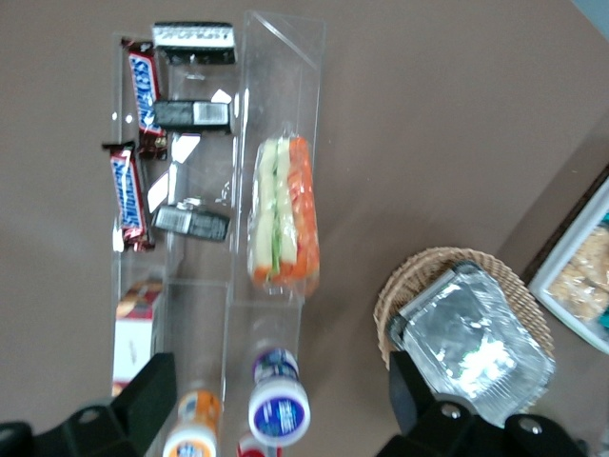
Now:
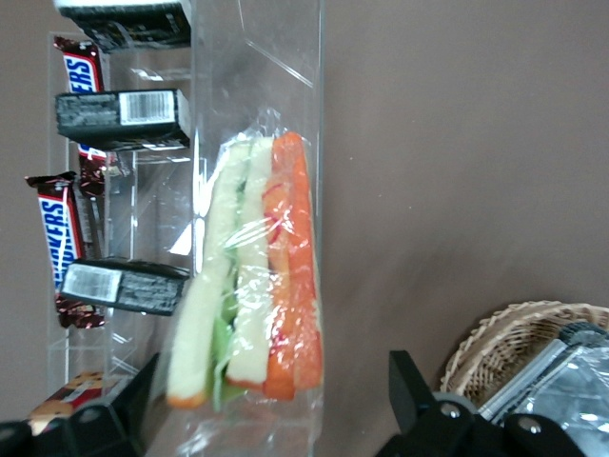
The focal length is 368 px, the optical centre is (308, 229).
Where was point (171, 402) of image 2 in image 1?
[257, 269]
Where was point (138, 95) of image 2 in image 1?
[205, 105]
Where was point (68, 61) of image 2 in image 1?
[133, 60]
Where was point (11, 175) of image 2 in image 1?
[78, 138]
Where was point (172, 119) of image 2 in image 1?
[226, 122]
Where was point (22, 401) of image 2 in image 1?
[88, 302]
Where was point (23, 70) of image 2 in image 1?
[87, 58]
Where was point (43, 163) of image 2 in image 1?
[104, 130]
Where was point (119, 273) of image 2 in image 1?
[190, 214]
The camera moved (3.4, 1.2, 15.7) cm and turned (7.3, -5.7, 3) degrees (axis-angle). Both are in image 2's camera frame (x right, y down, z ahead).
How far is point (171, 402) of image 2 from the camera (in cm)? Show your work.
Same point in image 1: (257, 269)
Lens distortion: small
With the camera's turn undone = (257, 269) rotated by (-7.3, 5.7, -3) degrees = (297, 319)
Parallax in x = 297 - 171 = 126 px
Pixels from centre = 297 - 308 = -11 px
Depth = (focal length * move right - pixels from centre * move ahead) / parallax = (368 * 3.4 - (-11) * 15.7) / 126 = (1251.2 - (-172.7)) / 126 = 1423.9 / 126 = 11.3 cm
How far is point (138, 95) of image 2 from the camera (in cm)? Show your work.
Same point in image 1: (205, 105)
Lens distortion: small
With the camera's turn undone = (205, 105) rotated by (-7.3, 5.7, -3) degrees = (241, 162)
Parallax in x = 241 - 138 = 103 px
Pixels from centre = 241 - 308 = -67 px
Depth = (focal length * move right - pixels from centre * move ahead) / parallax = (368 * 3.4 - (-67) * 15.7) / 103 = (1251.2 - (-1051.9)) / 103 = 2303.1 / 103 = 22.4 cm
